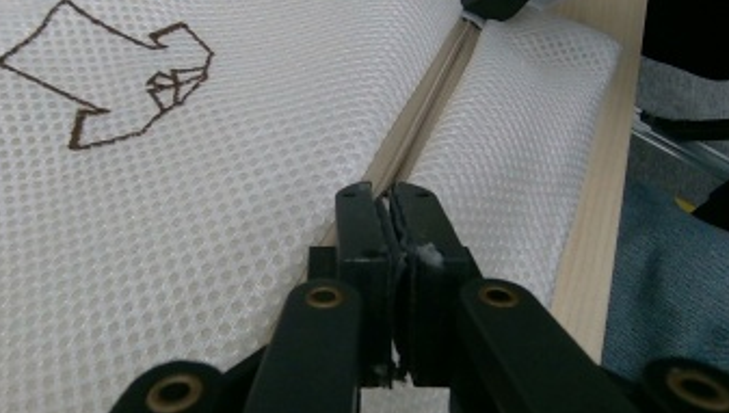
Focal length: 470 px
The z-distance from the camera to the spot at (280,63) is 18.3 cm.
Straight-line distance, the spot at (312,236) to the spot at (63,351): 7.3 cm.
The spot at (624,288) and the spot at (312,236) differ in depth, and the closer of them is the spot at (312,236).
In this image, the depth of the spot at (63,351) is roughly 12.1 cm.
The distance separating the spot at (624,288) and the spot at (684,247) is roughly 4.0 cm.
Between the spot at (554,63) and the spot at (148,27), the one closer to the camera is the spot at (148,27).
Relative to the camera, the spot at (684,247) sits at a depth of 25.9 cm.
